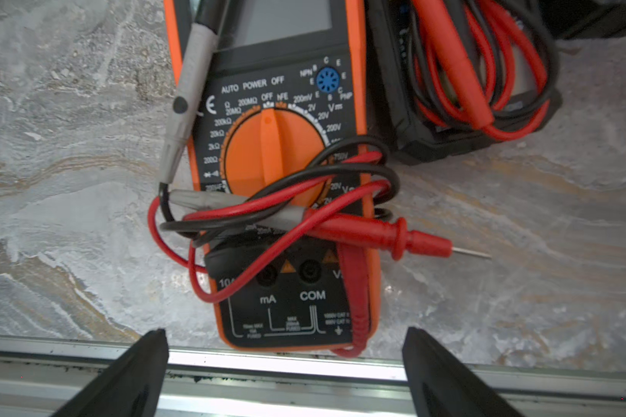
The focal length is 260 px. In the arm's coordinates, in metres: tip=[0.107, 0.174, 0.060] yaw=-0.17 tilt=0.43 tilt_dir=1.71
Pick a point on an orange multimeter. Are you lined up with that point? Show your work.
Orange multimeter: at (272, 151)
Where the gripper would land: (294, 321)
Gap right in the image ≈ -0.009 m
Gap up in the image ≈ 0.068 m
Image right, in the arm's axes = (cos(yaw), sin(yaw)) = (cos(-0.17), sin(-0.17)) = (0.986, -0.169)
Image up, in the arm's axes = (-sin(yaw), cos(yaw)) = (0.169, 0.986)
Move = gap right · image right + gap up · image up = -0.009 · (0.986, -0.169) + 0.068 · (0.169, 0.986) = (0.003, 0.069) m
New position = tip + move = (0.107, 0.174) + (0.003, 0.069) = (0.110, 0.243) m
Distance to move = √(0.003² + 0.069²) = 0.069 m
Lined up (within 0.02 m)? 0.069 ≥ 0.02, so no
